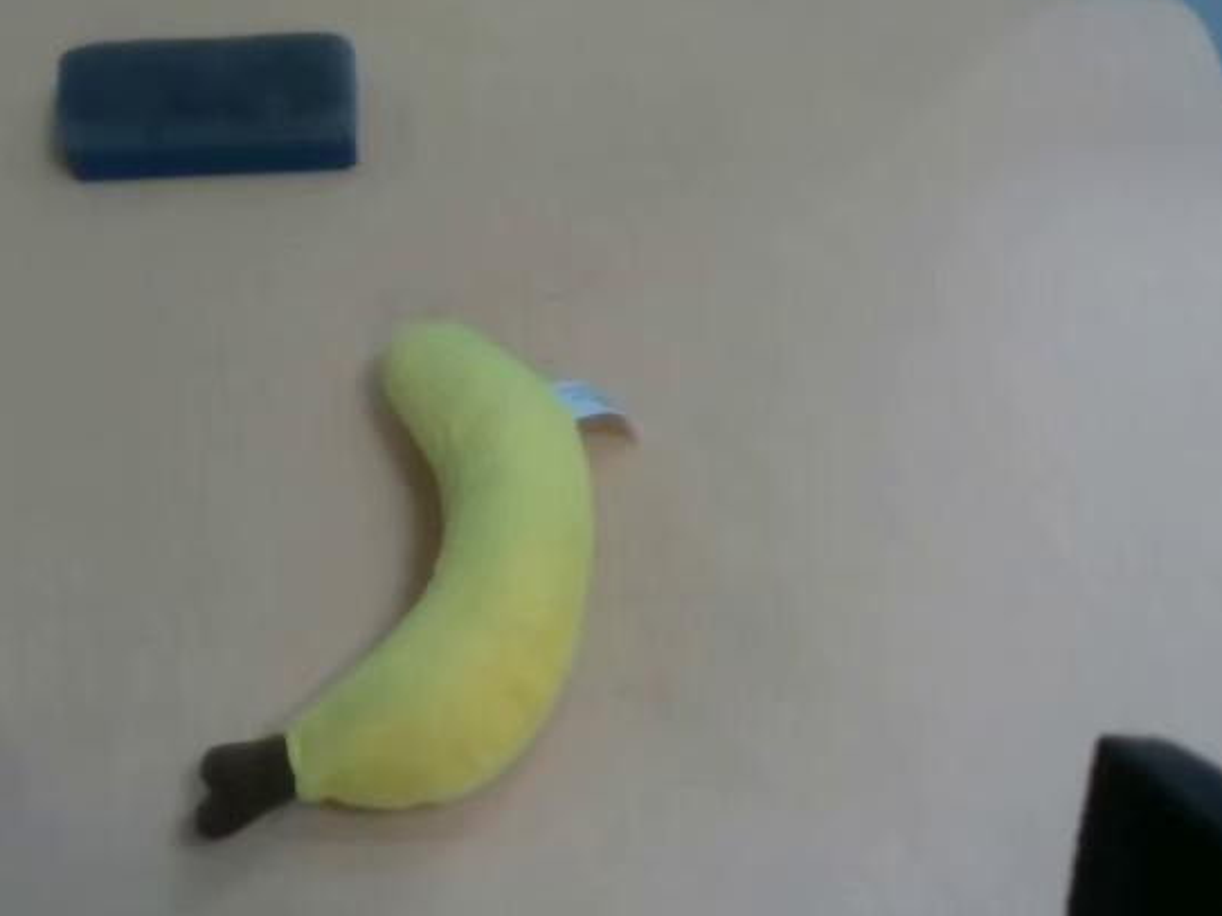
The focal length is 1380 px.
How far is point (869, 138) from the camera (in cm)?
55.7
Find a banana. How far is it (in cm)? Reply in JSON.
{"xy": [500, 615], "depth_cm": 37.4}
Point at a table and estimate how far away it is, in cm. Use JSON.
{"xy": [932, 320], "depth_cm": 50.2}
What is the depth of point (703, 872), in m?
0.380
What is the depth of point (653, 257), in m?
0.513
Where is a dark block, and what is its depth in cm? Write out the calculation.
Position in the image: (208, 106)
Edge pixels: (54, 114), (357, 100)
Apparent size = √((357 − 54)² + (114 − 100)²) = 303 px
Physical size ≈ 11.0 cm
Depth = focal length × physical size / apparent size = 1380 × 11.0 / 303 = 50.1 cm
